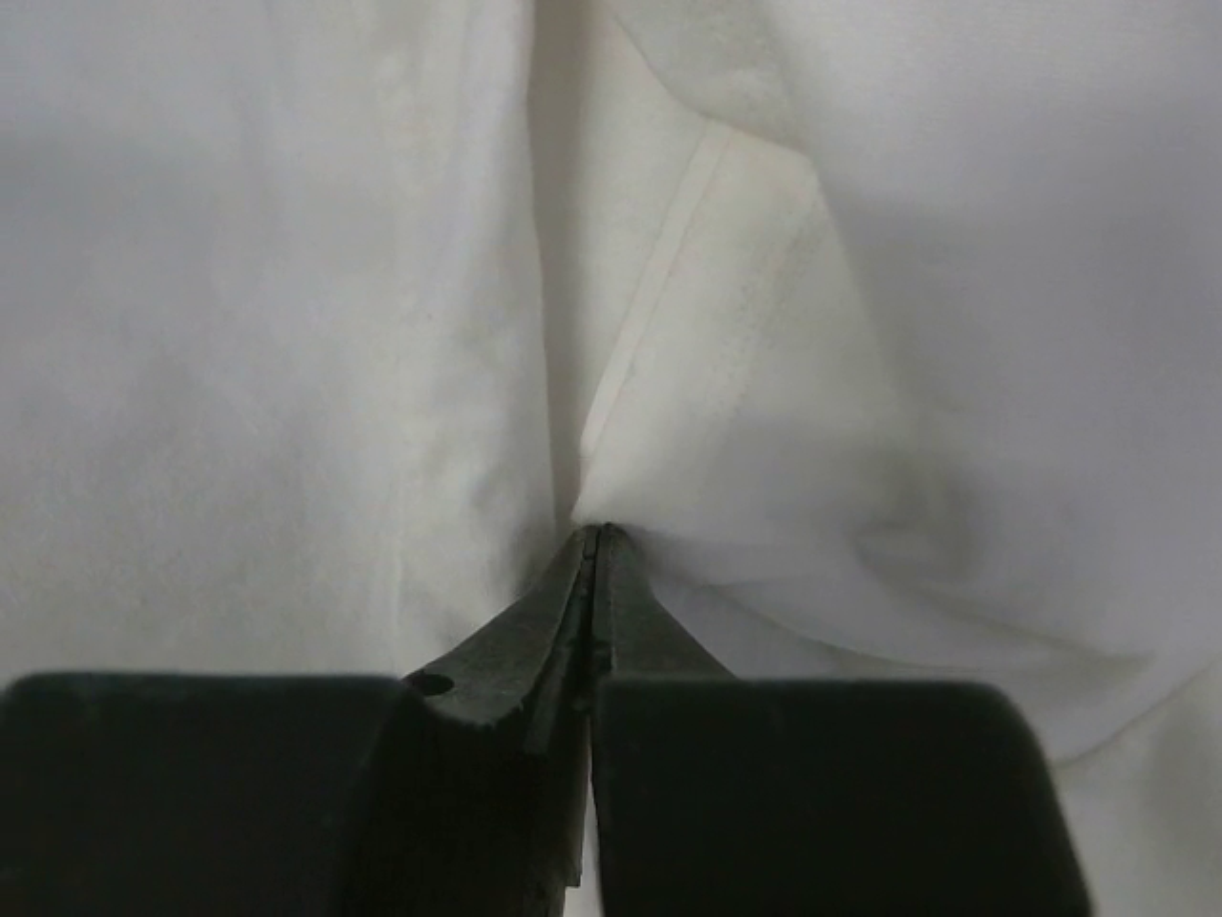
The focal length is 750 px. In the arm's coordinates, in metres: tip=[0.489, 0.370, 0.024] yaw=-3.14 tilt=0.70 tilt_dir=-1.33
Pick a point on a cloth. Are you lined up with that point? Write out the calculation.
Cloth: at (829, 295)
Going straight down, the gripper lands at: (599, 548)
Gap right in the image ≈ 0.042 m
Gap up in the image ≈ 0.049 m
Image right, in the arm's axes = (cos(yaw), sin(yaw)) = (cos(-3.14), sin(-3.14)) = (-1.000, -0.002)
Image up, in the arm's axes = (-sin(yaw), cos(yaw)) = (0.002, -1.000)
Move = gap right × image right + gap up × image up = 0.042 × (-1.000, -0.002) + 0.049 × (0.002, -1.000) = (-0.042, -0.049) m
Goal = tip + move = (0.489, 0.370) + (-0.042, -0.049) = (0.447, 0.321) m
Length of the move = √((-0.042)² + (-0.049)²) = 0.065 m
Lined up (within 0.02 m)? 0.065 ≥ 0.02, so no
